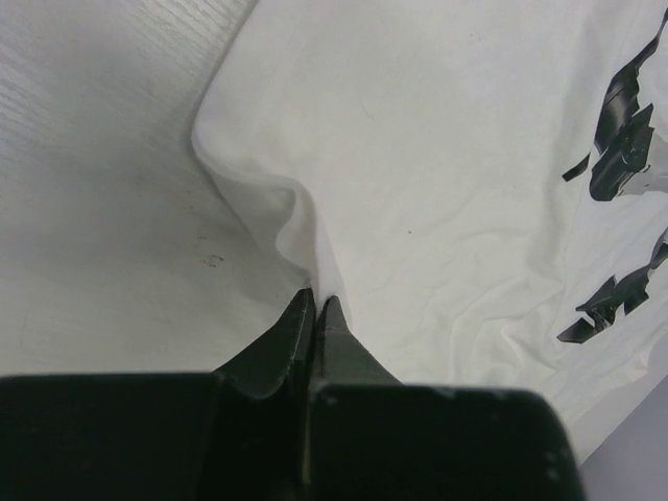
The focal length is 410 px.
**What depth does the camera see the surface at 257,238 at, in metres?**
The depth is 0.180 m.

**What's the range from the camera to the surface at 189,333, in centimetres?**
That's 18.9 cm.

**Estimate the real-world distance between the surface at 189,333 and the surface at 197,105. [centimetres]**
The distance is about 10.2 cm.

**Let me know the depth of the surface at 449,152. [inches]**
Roughly 8.1 in from the viewpoint.

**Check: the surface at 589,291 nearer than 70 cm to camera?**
Yes.

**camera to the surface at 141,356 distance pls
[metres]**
Roughly 0.184 m.

